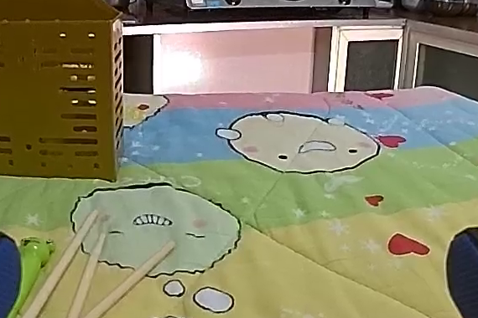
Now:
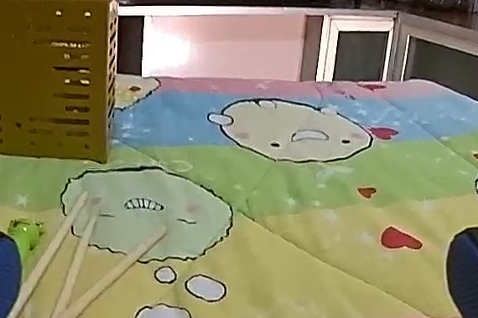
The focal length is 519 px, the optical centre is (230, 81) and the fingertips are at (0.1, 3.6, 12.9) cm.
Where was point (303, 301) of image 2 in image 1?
[310, 310]
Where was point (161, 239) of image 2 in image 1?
[169, 254]
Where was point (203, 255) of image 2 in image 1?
[211, 268]
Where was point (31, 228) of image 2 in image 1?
[42, 247]
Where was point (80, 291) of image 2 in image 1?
[89, 306]
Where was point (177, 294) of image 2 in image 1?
[185, 307]
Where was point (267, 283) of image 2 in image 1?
[274, 293]
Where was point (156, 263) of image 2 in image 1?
[165, 276]
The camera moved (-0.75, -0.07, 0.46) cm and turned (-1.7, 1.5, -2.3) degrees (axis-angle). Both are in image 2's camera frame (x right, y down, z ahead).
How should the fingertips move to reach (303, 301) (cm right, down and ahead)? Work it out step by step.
In image 1: (310, 310)
Lens distortion: noticeable, but triangulation still works here
With the camera's turn undone = (310, 310) rotated by (1.7, -1.5, 2.3) degrees = (286, 294)
Shift in x = 286 - 303 = -17 px
Pixels from centre = 286 - 230 = 56 px
Depth = (focal length * move right - pixels from centre * move ahead) / shift = (519 * (-0.75) - 56 * 0.46) / (-17) = (-389.25 - 25.76) / (-17) = -415.01 / (-17) = 24.4 cm
Right of the camera ≈ 3.7 cm
Down from the camera ≈ 11.2 cm
Offset = (right, down, depth) - fingertips = (3.7, 11.2, 24.4) - (0.1, 3.6, 12.9) = (3.6, 7.6, 11.5) cm
Between the fingers? no
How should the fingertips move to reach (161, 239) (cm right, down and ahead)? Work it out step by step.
In image 1: (169, 254)
Lens distortion: small
With the camera's turn undone = (169, 254) rotated by (1.7, -1.5, 2.3) degrees = (149, 235)
Shift in x = 149 - 161 = -12 px
Pixels from centre = 149 - 230 = -81 px
Depth = (focal length * move right - pixels from centre * move ahead) / shift = (519 * (-0.75) - (-81) * 0.46) / (-12) = (-389.25 - (-37.26)) / (-12) = -351.99 / (-12) = 29.3 cm
Right of the camera ≈ -4.1 cm
Down from the camera ≈ 9.4 cm
Offset = (right, down, depth) - fingertips = (-4.1, 9.4, 29.3) - (0.1, 3.6, 12.9) = (-4.2, 5.8, 16.4) cm
Between the fingers? no
